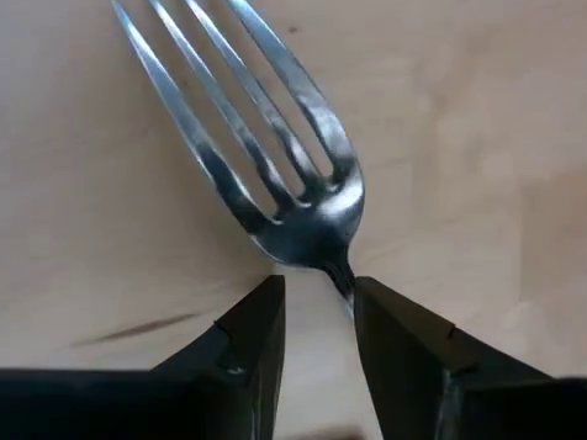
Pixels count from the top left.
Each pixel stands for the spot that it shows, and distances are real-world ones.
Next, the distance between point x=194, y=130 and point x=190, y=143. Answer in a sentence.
Between point x=194, y=130 and point x=190, y=143, the distance is 0.3 cm.
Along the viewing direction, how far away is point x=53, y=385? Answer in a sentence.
From the viewpoint of this photo, point x=53, y=385 is 3.4 cm away.
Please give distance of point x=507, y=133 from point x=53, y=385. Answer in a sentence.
Point x=507, y=133 and point x=53, y=385 sit about 13.5 cm from each other.
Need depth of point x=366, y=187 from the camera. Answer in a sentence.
In this image, the depth of point x=366, y=187 is roughly 11.4 cm.
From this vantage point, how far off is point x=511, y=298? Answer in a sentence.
The image puts point x=511, y=298 at a depth of 15.3 cm.
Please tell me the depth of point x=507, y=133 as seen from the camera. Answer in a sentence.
Measured from the camera, point x=507, y=133 is 12.8 cm away.
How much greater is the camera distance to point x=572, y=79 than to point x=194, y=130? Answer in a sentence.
How much farther point x=572, y=79 is than point x=194, y=130 from the camera: 4.2 cm.
